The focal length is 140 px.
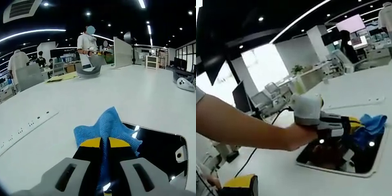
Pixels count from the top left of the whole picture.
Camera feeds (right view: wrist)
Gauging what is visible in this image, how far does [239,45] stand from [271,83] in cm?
190.6

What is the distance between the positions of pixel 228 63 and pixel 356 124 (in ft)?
3.39

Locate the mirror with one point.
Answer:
(370, 157)

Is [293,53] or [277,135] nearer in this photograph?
[277,135]

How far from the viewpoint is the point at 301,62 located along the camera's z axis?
5.86 meters

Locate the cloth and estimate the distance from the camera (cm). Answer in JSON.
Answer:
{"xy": [374, 121], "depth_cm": 30.1}

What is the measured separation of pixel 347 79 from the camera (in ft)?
3.17

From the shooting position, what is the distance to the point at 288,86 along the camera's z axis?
4.71m

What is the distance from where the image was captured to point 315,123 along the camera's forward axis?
1.030 ft

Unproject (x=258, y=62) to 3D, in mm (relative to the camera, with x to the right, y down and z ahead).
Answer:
(-1441, -1391, 5115)

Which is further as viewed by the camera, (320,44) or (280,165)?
(320,44)

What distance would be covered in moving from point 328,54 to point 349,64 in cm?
352.8

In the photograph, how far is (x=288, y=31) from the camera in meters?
5.43

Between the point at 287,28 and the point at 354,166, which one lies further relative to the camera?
the point at 287,28

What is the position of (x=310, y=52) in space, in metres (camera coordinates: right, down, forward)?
(0.669, -2.136, 6.151)

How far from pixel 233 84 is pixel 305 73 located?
93.98 inches

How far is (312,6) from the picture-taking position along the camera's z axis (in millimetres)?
3501

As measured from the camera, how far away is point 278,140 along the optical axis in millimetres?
310

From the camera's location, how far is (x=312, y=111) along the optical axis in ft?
1.01
